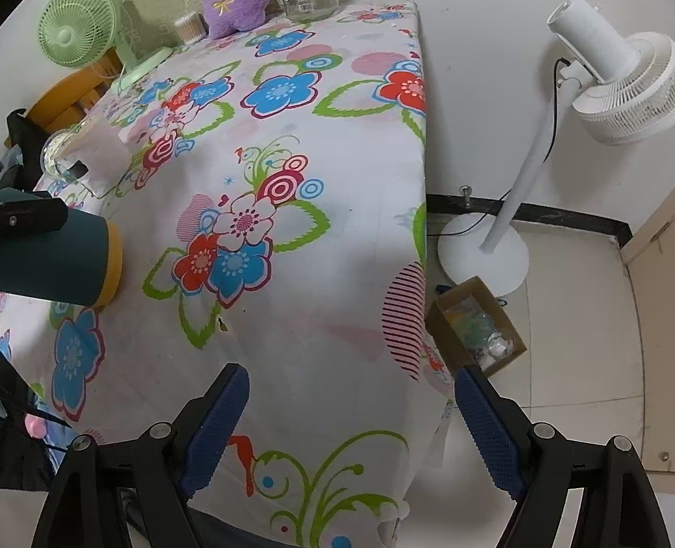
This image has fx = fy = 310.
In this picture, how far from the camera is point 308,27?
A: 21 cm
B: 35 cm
B
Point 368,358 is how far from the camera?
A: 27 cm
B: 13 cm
B
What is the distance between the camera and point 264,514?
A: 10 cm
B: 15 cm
A
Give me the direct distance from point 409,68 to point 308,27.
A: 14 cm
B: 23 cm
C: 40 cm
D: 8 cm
B
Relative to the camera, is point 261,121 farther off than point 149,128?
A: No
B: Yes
A
